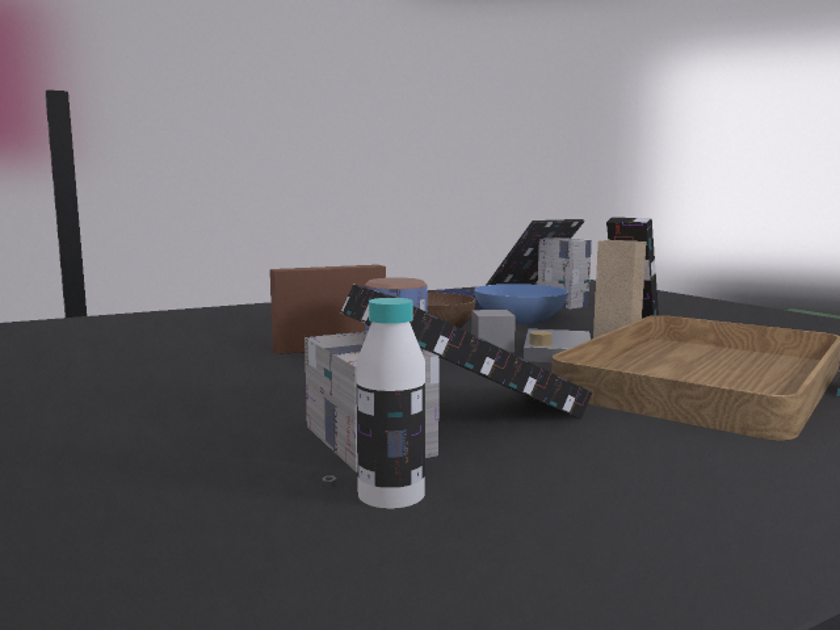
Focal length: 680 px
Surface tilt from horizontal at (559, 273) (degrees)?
90°

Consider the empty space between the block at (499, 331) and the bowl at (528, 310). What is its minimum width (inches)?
5.0 inches

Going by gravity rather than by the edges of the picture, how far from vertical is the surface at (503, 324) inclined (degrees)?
0°

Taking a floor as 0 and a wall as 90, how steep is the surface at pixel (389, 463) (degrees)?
90°

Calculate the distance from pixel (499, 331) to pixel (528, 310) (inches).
7.6 inches

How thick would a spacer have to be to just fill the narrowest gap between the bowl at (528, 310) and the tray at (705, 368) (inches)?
6.6 inches

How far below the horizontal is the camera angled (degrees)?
10°

